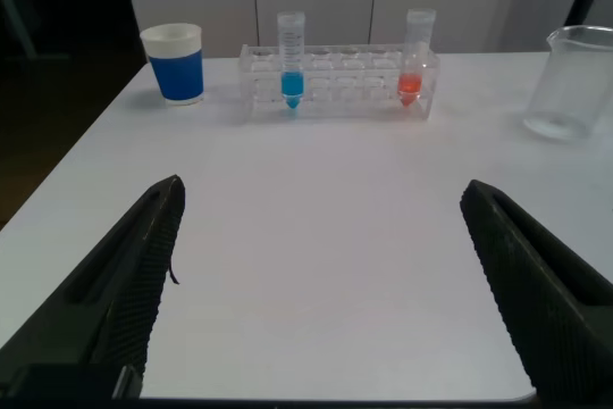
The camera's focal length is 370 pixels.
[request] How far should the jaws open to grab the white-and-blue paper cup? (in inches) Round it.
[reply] about 3 inches
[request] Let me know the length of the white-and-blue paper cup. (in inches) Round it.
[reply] about 4 inches
